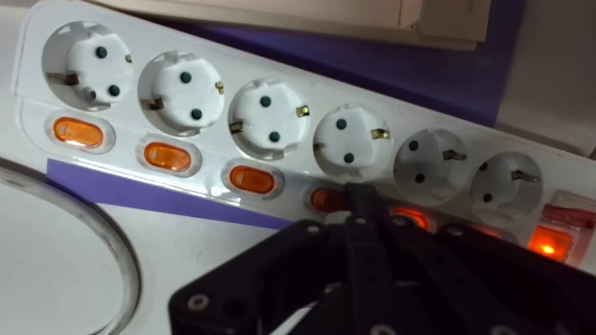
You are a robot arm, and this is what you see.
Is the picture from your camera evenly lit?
No, the lower right is darker.
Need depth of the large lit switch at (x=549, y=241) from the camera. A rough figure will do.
Roughly 19 cm.
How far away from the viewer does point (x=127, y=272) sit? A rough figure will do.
Roughly 21 cm.
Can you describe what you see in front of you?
A white power strip with a row of round sockets runs diagonally across the view, with orange-red switches along one side and a larger glowing switch at its right end. My dark gripper reaches in from the bottom, over part of the strip. Around it are a purple surface, a beige object at the top and a round, pale-rimmed object at the lower left.
